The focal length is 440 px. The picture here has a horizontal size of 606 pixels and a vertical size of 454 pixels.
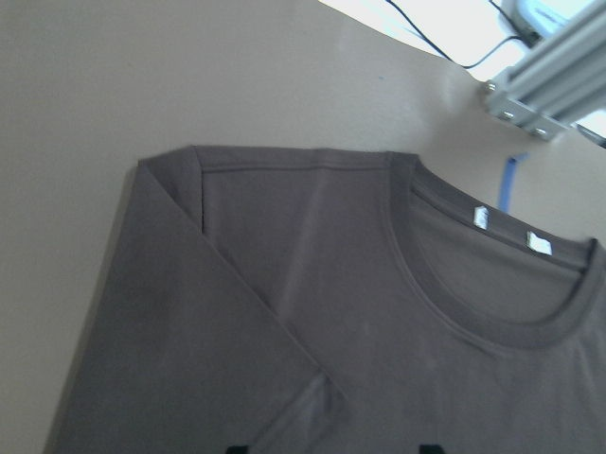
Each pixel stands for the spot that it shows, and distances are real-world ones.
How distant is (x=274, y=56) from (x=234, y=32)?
3.0 cm

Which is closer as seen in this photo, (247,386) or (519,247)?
(247,386)

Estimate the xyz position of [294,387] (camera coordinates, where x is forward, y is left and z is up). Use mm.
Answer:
(245, 5, -88)

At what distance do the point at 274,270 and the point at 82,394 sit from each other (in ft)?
0.38

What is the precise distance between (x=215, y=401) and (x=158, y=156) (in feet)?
0.46

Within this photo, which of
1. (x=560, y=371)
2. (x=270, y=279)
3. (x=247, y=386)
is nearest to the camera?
(x=247, y=386)

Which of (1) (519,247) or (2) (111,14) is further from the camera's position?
(1) (519,247)

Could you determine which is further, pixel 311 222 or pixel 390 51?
pixel 390 51

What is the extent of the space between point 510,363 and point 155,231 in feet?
0.81

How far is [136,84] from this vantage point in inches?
10.38

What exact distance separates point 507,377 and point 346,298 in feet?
0.42

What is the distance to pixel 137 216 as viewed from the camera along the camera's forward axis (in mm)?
243

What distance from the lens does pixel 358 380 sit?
25.9 centimetres

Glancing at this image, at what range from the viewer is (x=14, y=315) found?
0.21 metres

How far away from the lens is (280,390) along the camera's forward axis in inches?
9.54

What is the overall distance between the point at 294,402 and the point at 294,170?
5.49 inches

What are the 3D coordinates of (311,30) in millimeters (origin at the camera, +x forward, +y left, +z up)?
(318, -6, 144)

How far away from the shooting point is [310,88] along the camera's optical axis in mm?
305

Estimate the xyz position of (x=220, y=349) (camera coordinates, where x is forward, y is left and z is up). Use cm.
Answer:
(23.7, 4.5, -6.5)

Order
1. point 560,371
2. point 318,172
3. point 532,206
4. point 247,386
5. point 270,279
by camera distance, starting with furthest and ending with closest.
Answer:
point 532,206
point 560,371
point 318,172
point 270,279
point 247,386

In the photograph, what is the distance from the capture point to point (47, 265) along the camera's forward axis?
0.730 feet

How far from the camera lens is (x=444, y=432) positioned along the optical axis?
0.883 ft

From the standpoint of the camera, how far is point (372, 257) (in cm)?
28.5
